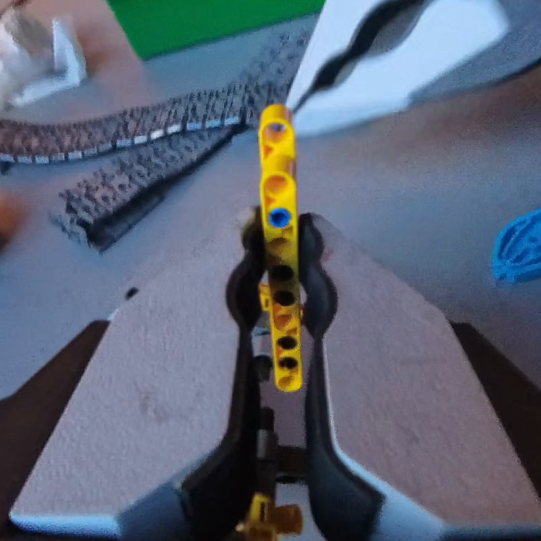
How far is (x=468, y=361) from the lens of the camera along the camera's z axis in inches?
3.38

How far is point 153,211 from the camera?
0.310 m

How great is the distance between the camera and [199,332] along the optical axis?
0.304 ft

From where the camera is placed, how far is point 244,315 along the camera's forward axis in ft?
0.351

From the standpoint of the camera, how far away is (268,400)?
21.9cm

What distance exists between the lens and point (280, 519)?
0.135 m
